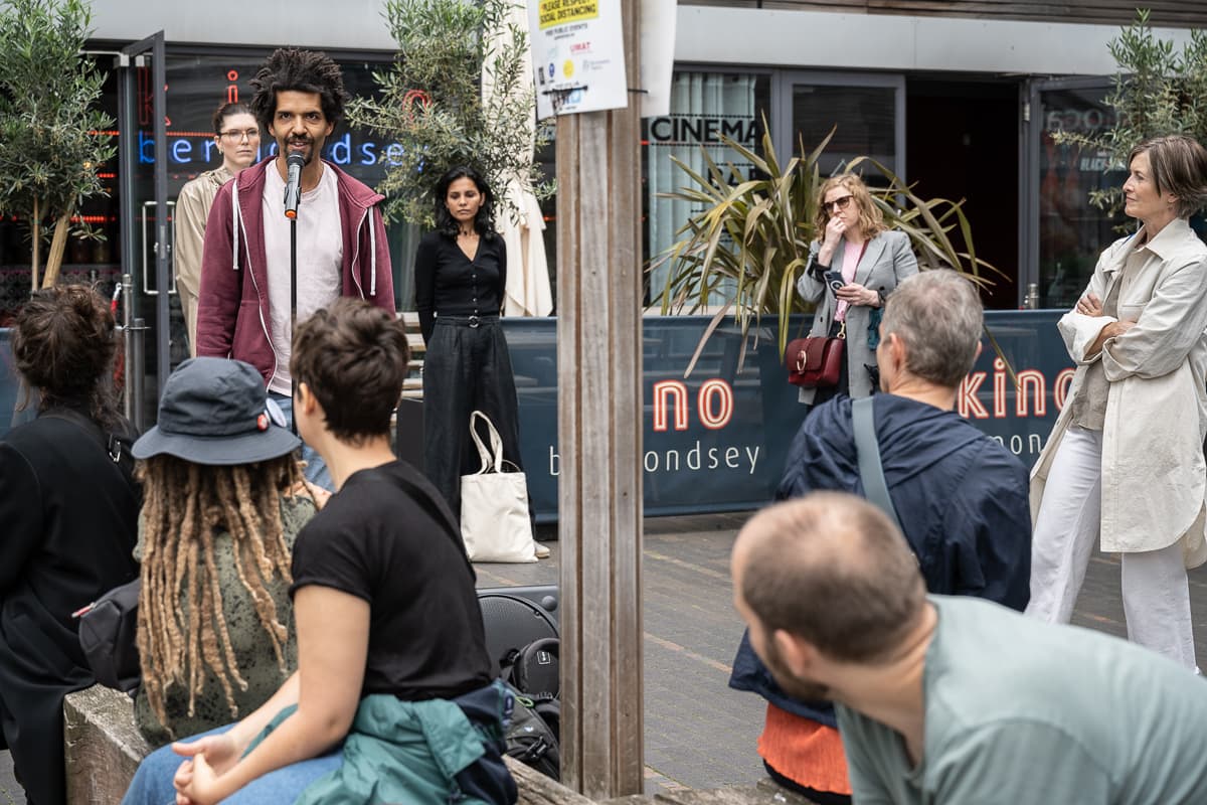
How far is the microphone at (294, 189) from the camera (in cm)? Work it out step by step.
Edge pixels: (295, 151), (291, 219)
Actual size across the line of sight ≈ 19.7 cm
Apparent size = √((295 − 291)² + (219 − 151)²) = 68 px
Focal length ≈ 2990 px
Distance = focal length × actual size ÷ apparent size = 2990 × 19.7 ÷ 68 = 866.2 cm
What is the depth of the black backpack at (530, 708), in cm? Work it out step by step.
Edge pixels: (547, 637), (547, 777)
Actual size across the line of sight ≈ 34.6 cm
Apparent size = 777 − 637 = 140 px
Distance = focal length × actual size ÷ apparent size = 2990 × 34.6 ÷ 140 = 739.0 cm
